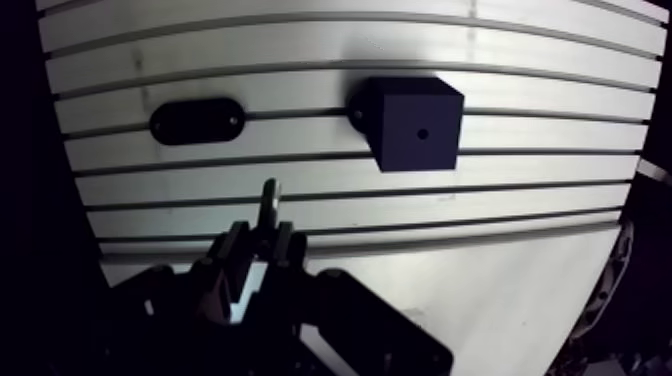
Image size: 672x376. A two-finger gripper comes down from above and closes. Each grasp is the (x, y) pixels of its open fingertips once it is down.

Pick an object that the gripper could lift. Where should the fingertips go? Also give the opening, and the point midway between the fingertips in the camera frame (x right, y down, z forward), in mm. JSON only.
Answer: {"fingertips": [[190, 82], [201, 157]], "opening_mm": 84, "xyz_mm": [-141, -80, 375]}

